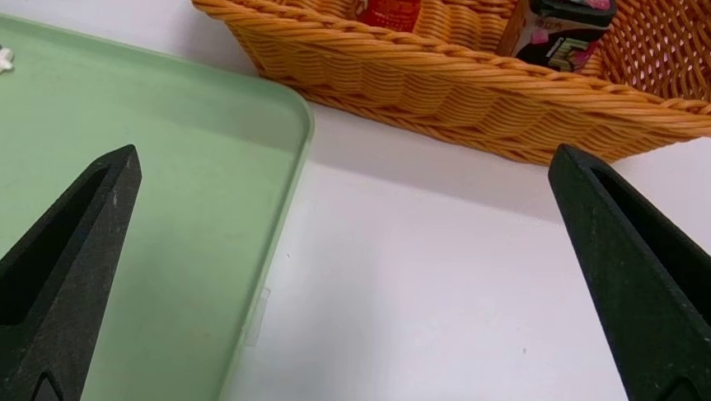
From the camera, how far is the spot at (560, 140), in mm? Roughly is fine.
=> approx. 310 millimeters
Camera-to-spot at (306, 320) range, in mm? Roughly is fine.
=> approx. 265 millimeters
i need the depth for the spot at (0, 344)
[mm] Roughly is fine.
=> approx. 68 millimeters
